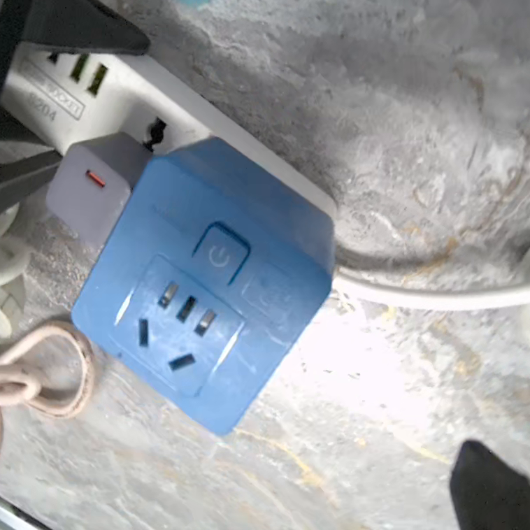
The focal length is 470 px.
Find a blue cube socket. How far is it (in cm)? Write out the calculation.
Position in the image: (208, 287)
Edge pixels: (121, 217), (294, 341)
Size in pixels = sqrt((294 - 121)^2 + (341 - 217)^2) = 213 px
True size ≈ 6.0 cm
Distance = focal length * true size / size in pixels = 470 * 6.0 / 213 = 13.2 cm
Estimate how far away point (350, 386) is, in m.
0.219
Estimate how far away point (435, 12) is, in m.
0.187
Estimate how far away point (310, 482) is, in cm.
23.2
